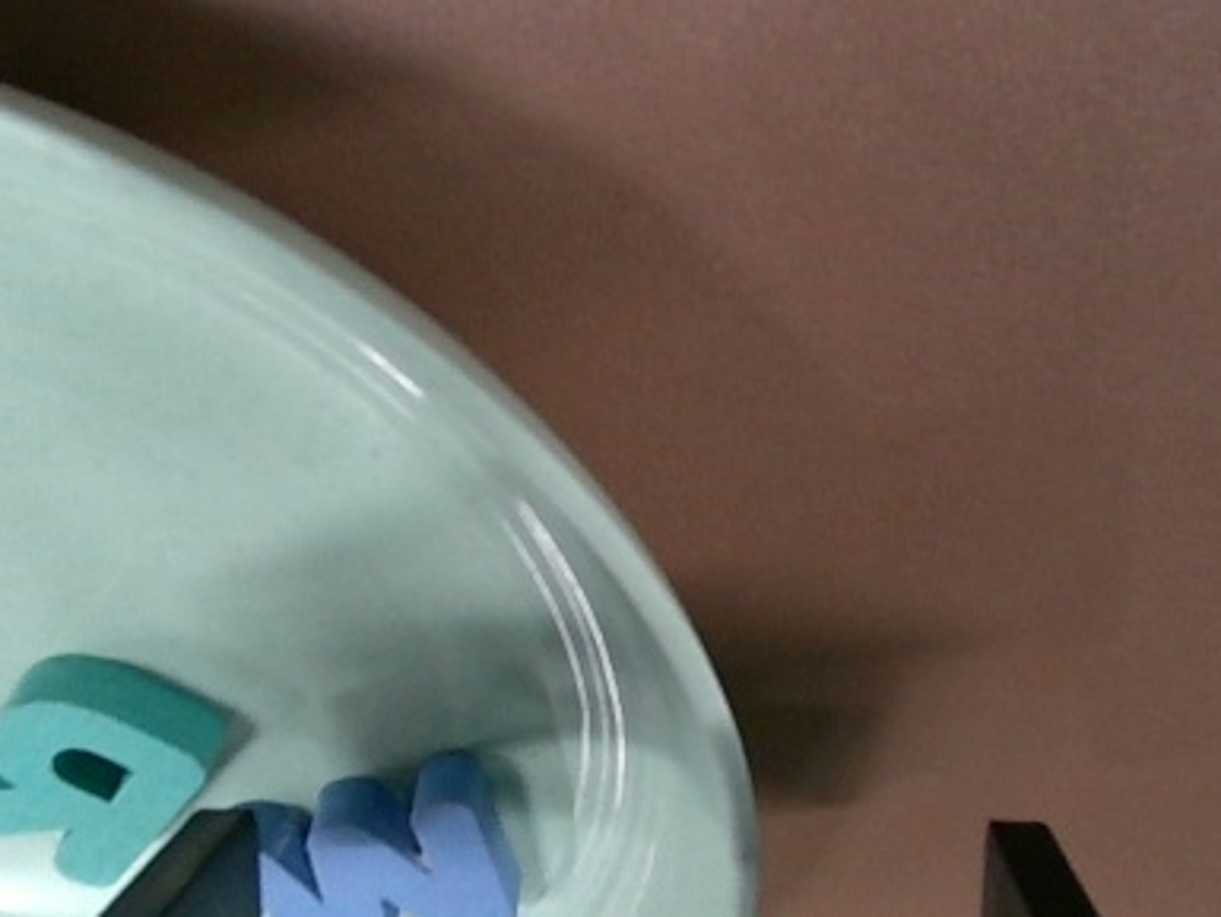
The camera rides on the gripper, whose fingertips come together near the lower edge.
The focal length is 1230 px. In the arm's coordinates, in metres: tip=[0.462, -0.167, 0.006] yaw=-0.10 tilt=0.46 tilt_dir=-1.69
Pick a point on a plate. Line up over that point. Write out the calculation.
Plate: pixel (26, 401)
Going straight down, the gripper lands at: (624, 881)
Offset right in the picture ≈ -0.062 m
Offset up in the picture ≈ 0.072 m
Picture right, in the arm's axes = (cos(yaw), sin(yaw)) = (cos(-0.10), sin(-0.10)) = (0.995, -0.100)
Picture up, in the arm's axes = (-sin(yaw), cos(yaw)) = (0.100, 0.995)
Move = offset right × picture right + offset up × picture up = -0.062 × (0.995, -0.100) + 0.072 × (0.100, 0.995) = (-0.054, 0.078) m
Goal = tip + move = (0.462, -0.167) + (-0.054, 0.078) = (0.408, -0.089) m
Distance to move = √((-0.054)² + 0.078²) = 0.095 m
Lined up already (within 0.02 m)? 0.095 ≥ 0.02, so no
